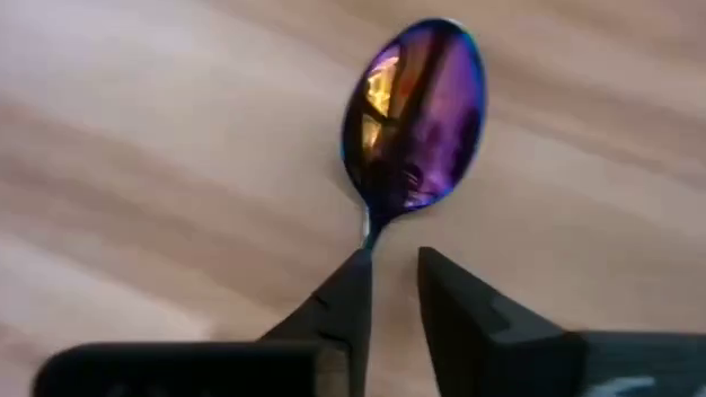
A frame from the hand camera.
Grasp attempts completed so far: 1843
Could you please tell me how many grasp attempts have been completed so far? So far, 1843 grasp attempts have been completed.
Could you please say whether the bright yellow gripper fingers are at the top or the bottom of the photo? The gripper fingers are at the bottom of the photo, but they are black rather than bright yellow.
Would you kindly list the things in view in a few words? Spoon, gripper fingers, wood-grain surface
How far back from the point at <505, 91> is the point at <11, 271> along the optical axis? 5.0 cm
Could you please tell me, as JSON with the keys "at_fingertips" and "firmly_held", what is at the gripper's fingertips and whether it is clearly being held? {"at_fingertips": "shiny purple spoon", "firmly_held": "unclear"}
